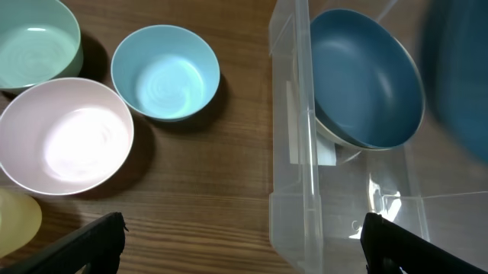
Does reaching the pale pink bowl at column 66, row 125 mean moving the hand left or right?
A) left
B) right
A

How much does the wrist need to advance for the fingertips to be even with the pale pink bowl at column 66, row 125?
A) 12.5 centimetres
B) 8.5 centimetres
C) 18.5 centimetres
D) 27.3 centimetres
C

